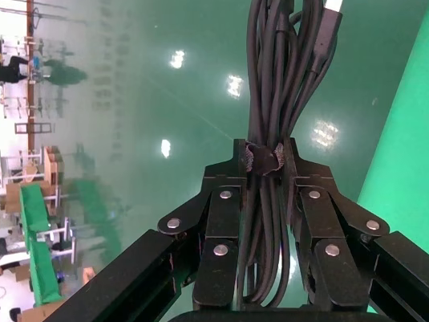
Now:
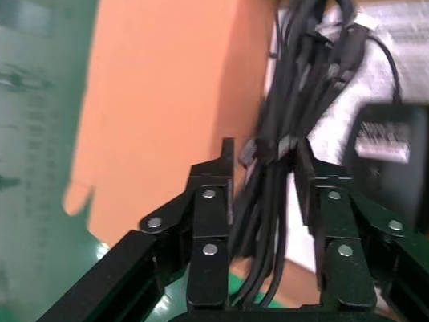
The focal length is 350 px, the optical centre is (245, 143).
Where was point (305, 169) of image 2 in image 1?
on the gripper
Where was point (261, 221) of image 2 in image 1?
moved
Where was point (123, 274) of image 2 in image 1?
on the gripper
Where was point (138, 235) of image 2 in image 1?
on the gripper
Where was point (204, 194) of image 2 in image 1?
on the gripper
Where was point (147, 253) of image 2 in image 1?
on the gripper
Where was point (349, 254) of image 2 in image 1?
on the gripper
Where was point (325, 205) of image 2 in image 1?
on the gripper
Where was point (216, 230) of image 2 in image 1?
on the gripper
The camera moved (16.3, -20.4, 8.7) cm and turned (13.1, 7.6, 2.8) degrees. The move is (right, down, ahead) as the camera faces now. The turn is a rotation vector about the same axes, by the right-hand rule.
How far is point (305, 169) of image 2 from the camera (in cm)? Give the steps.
Match in image 1: it moves with the camera, so can't triangulate
Depth by eye: about 13.8 cm
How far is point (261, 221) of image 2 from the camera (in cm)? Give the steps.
Match in image 1: it moved, so can't triangulate
Depth by eye: about 16.1 cm
